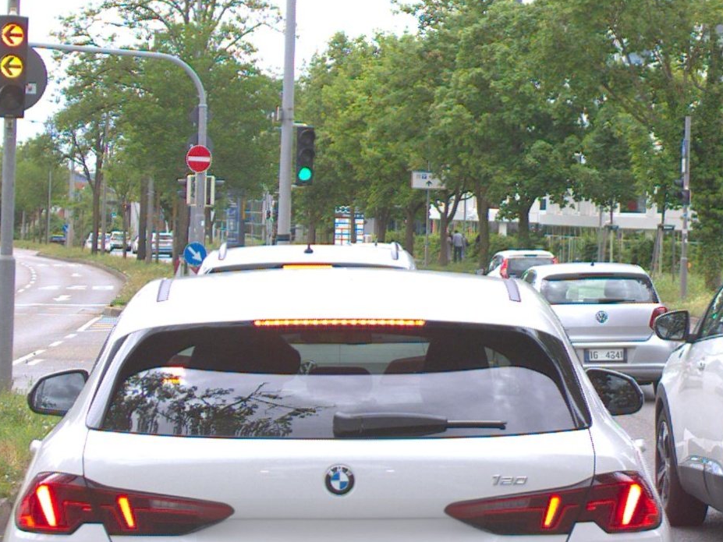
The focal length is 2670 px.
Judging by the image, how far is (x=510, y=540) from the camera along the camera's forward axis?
659 cm

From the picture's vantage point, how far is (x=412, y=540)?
655 centimetres

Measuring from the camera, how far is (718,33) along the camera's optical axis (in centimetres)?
6352

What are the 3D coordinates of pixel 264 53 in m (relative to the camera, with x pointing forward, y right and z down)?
(66.58, -2.43, -5.38)

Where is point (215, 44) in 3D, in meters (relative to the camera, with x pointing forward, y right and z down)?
(65.70, -3.59, -5.52)

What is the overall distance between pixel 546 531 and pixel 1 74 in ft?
54.9

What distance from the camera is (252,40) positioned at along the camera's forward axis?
6634 cm

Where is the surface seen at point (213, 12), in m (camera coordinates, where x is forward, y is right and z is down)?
(79.40, -4.38, -7.61)

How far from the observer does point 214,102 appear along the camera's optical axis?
6506cm

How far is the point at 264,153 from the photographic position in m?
66.1

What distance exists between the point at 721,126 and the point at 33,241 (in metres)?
44.1

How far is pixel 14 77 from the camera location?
22811mm

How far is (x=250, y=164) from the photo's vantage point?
65281mm

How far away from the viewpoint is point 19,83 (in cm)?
2280
